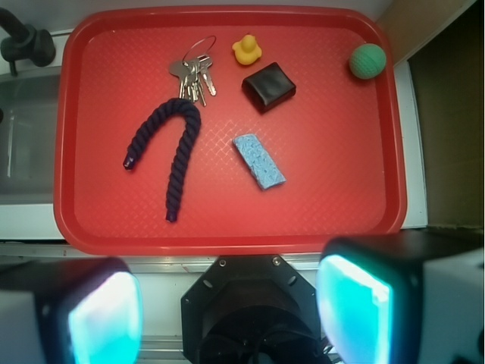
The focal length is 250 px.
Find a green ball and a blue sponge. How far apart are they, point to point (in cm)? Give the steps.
Green ball: at (367, 61), depth ≈ 28.3 cm
Blue sponge: at (259, 160), depth ≈ 27.6 cm
Difference across the image ≈ 17.6 cm
Depth difference = 28.3 - 27.6 = 0.7 cm
Straight-line distance = sqrt(difference across the image^2 + depth difference^2) = sqrt(17.6^2 + 0.7^2) = 17.6 cm
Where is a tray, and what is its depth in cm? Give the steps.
Pixel: (84, 151)
Edges: (56, 132), (400, 127)
Size in the image = sqrt((400 - 56)^2 + (132 - 127)^2) = 344 px
True size ≈ 41.2 cm
Depth = focal length * true size / size in the image = 250 * 41.2 / 344 = 29.9 cm
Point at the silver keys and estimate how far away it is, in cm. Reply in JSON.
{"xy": [193, 75], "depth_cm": 30.1}
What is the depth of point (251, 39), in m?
0.284
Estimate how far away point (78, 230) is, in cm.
28.1
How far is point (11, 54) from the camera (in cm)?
28.3
